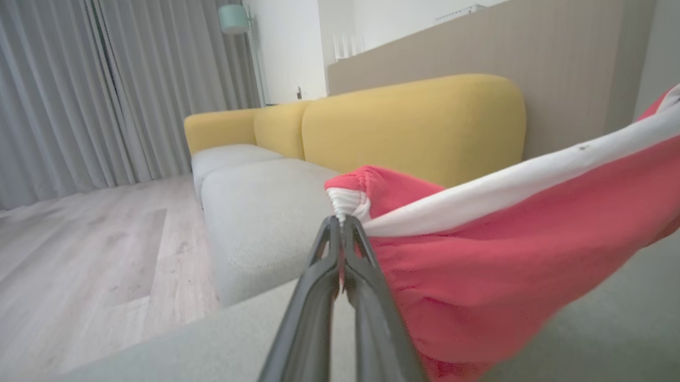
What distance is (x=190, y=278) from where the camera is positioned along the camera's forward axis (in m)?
1.064

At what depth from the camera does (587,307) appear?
0.286 m

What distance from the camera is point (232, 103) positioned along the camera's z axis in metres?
3.285

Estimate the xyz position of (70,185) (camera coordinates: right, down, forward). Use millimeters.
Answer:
(-2810, -64, 2657)

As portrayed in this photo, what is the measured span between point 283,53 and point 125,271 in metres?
2.032

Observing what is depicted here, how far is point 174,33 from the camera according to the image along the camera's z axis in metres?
2.863

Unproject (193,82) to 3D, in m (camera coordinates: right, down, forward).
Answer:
(-1.671, -1.236, 3.037)

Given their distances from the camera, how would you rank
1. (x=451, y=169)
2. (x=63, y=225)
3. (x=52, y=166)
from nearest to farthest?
(x=451, y=169) → (x=63, y=225) → (x=52, y=166)

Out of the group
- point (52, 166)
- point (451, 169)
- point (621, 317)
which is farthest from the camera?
point (52, 166)

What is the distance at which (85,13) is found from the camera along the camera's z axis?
246.2cm

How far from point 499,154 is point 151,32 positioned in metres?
3.516

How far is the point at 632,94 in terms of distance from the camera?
696mm

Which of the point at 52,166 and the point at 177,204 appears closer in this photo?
the point at 177,204

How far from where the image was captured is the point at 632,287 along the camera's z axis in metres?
0.313

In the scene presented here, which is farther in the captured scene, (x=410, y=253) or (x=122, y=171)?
(x=122, y=171)

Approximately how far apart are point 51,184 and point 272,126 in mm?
2519

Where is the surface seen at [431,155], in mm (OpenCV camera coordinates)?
(262, -102, 765)

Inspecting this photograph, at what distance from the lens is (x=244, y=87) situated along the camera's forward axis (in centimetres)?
332.7

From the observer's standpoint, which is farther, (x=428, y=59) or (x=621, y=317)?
(x=428, y=59)

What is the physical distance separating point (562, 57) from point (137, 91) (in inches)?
139.22

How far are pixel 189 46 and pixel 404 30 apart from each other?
2.595 meters

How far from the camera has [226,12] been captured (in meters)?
2.618

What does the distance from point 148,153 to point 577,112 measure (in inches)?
141.58
